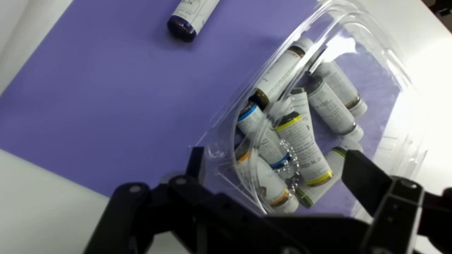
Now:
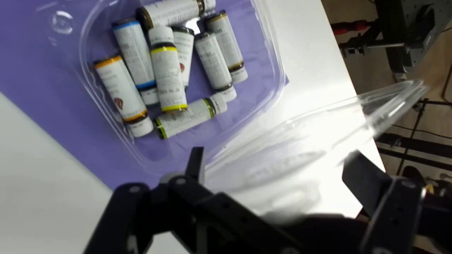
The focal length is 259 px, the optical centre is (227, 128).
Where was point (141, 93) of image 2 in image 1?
[277, 170]
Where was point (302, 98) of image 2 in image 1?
[420, 97]
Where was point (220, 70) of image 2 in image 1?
[342, 114]
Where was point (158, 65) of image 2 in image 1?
[290, 139]
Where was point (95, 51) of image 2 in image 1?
[223, 146]
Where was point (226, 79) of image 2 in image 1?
[350, 120]
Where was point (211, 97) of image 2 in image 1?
[342, 145]
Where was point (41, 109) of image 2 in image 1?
hidden
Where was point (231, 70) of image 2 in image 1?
[349, 107]
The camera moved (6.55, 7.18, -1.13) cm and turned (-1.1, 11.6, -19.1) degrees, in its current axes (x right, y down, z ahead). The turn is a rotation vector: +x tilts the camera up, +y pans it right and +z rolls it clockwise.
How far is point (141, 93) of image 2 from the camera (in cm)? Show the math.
In image 1: (277, 170)
Lens distortion: small
Without the rotation = (277, 170) rotated by (1.1, -11.6, 19.1) degrees = (209, 170)
Parallax in y = 170 − 93 = 77 px
Pixels from centre = 170 − 128 = 42 px
Depth = (focal length × move down − pixels from centre × move ahead) ÷ parallax = (259 × 7.18 − 42 × (-1.13)) ÷ 77 = (1859.62 − (-47.46)) ÷ 77 = 1907.08 ÷ 77 = 24.8 cm
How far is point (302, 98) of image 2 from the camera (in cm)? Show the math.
In image 1: (420, 97)
Lens distortion: small
Without the rotation = (420, 97) rotated by (1.1, -11.6, 19.1) degrees = (349, 145)
Parallax in x = 349 − 302 = 47 px
Pixels from centre = 349 − 227 = 122 px
Depth = (focal length × move right − pixels from centre × move ahead) ÷ parallax = (259 × 6.55 − 122 × (-1.13)) ÷ 47 = (1696.45 − (-137.86)) ÷ 47 = 1834.31 ÷ 47 = 39.0 cm
